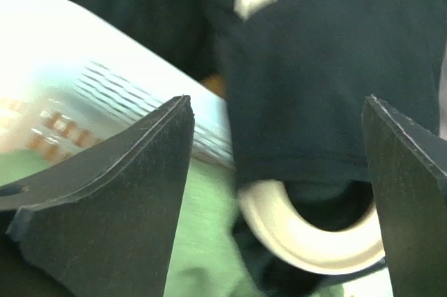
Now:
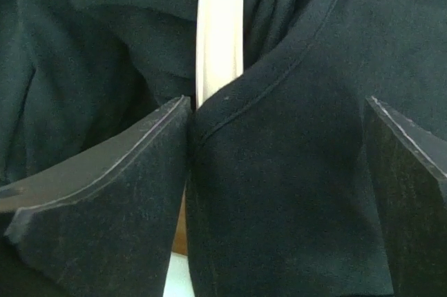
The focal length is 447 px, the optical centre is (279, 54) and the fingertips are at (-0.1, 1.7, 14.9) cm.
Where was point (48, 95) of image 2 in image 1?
[146, 23]
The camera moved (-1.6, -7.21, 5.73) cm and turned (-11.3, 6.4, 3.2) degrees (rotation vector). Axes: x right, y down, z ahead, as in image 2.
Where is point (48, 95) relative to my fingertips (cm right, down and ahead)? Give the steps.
In image 1: (146, 23)
Lens distortion: small
Without the rotation = (146, 23) rotated by (11.3, -6.4, -3.2) degrees = (80, -62)
Parallax in y = -62 − 95 = -157 px
Pixels from centre = -62 − 54 = -116 px
Depth = (focal length × move down − pixels from centre × move ahead) / parallax = (447 × (-7.21) − (-116) × 5.73) / (-157) = (-3222.87 − (-664.68)) / (-157) = -2558.19 / (-157) = 16.3 cm
Right of the camera = (x − centre x) × depth / focal length = (48 − 279) × 16.3 / 447 = -8.4 cm
Down from the camera = (y − centre y) × depth / focal length = (95 − 54) × 16.3 / 447 = 1.5 cm
From the fingertips = (right, down, depth) − fingertips = (-8.4, 1.5, 16.3) − (-0.1, 1.7, 14.9) = (-8.3, -0.2, 1.4) cm
Is that point where the fingertips would close? no
